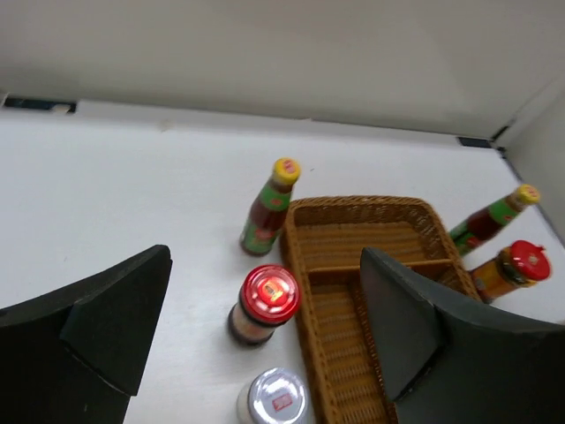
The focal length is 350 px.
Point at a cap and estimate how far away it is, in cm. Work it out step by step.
Location: (277, 399)
Endpoints: (248, 395), (307, 395)
Span in the image = 307 - 248 = 59 px
Physical span ≈ 6.3 cm
Distance = focal length × physical span / span in the image = 350 × 6.3 / 59 = 37.4 cm
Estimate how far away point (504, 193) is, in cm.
80.3
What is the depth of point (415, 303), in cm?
8.8
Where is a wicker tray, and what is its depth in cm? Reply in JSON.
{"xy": [327, 233], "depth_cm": 60.0}
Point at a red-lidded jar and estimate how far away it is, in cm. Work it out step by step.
Location: (269, 293)
Endpoints: (243, 285), (281, 324)
Span in the image = √((281 - 243)² + (324 - 285)²) = 54 px
Physical span ≈ 5.8 cm
Distance = focal length × physical span / span in the image = 350 × 5.8 / 54 = 37.6 cm
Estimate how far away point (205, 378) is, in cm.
43.6
